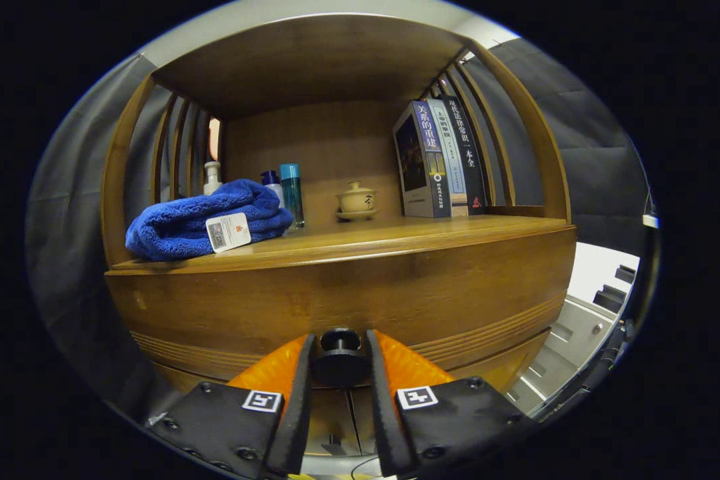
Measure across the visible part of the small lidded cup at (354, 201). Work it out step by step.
Physical size ≈ 7.2 cm
Endpoints: (338, 203), (374, 199)
Apparent size = √((374 - 338)² + (203 - 199)²) = 36 px
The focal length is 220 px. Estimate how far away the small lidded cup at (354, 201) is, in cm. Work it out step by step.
Depth = focal length · physical size / apparent size = 220 · 7.2 / 36 = 44.0 cm
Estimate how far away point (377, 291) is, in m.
0.15
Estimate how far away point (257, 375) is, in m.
0.09
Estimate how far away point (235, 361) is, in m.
0.16
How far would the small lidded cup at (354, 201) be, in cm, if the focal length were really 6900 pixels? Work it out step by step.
Depth = focal length · physical size / apparent size = 6900 · 7.2 / 36 = 1380.0 cm
